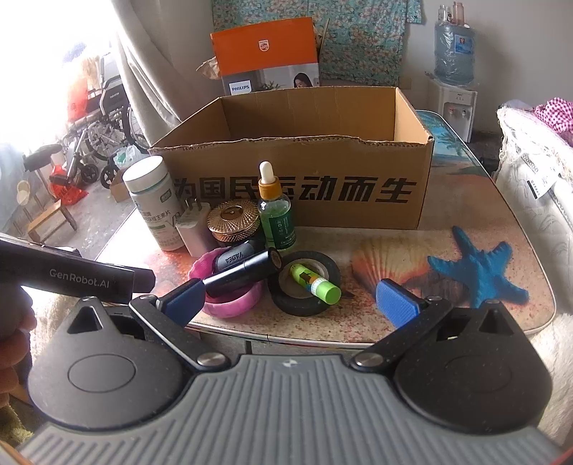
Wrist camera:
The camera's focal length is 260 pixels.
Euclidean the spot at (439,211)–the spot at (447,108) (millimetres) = 1468
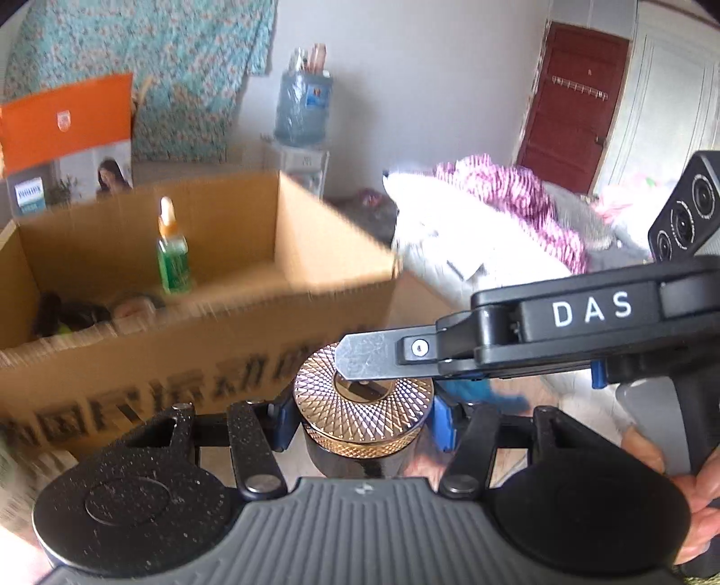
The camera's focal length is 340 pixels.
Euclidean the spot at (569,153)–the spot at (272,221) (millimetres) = 2918
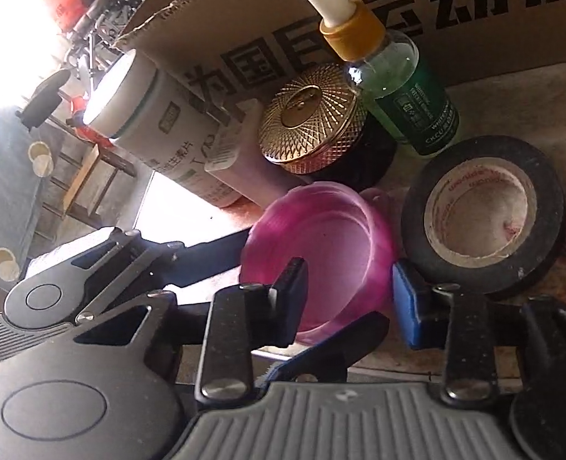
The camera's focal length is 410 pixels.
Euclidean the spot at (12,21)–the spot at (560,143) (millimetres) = 2633
